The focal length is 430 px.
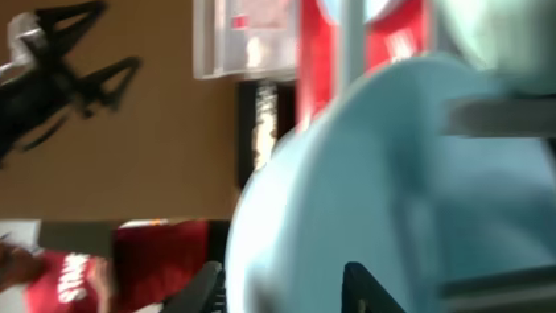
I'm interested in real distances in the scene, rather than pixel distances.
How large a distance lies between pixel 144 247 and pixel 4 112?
1140 millimetres

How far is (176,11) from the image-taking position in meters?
0.993

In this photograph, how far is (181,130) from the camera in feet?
3.332

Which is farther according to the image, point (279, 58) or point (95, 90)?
point (95, 90)

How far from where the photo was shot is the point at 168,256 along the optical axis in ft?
5.042

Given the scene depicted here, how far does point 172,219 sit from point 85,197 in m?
0.202

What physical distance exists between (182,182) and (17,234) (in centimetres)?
86.4

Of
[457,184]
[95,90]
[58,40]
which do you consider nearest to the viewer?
[457,184]

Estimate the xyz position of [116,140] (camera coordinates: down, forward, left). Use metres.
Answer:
(-0.037, 0.989, 0.371)

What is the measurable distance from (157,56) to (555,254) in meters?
0.959

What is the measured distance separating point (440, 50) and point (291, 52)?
33.5 centimetres

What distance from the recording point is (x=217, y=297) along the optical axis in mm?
90

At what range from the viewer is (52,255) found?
1.520m

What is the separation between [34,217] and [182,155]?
13.80 inches

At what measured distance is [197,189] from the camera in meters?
1.033

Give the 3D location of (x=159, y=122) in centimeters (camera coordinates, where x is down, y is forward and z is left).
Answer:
(-8.1, 100.4, 27.8)

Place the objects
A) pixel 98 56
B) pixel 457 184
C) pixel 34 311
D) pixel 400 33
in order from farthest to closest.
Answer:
pixel 34 311 → pixel 98 56 → pixel 400 33 → pixel 457 184

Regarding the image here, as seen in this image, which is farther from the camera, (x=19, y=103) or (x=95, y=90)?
(x=95, y=90)

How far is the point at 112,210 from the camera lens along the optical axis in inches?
39.53

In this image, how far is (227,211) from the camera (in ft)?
3.441

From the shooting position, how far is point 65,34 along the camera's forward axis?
0.438 meters

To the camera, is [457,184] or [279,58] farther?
[279,58]

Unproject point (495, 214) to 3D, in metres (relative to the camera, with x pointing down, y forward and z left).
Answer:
(0.021, 0.155, -0.079)
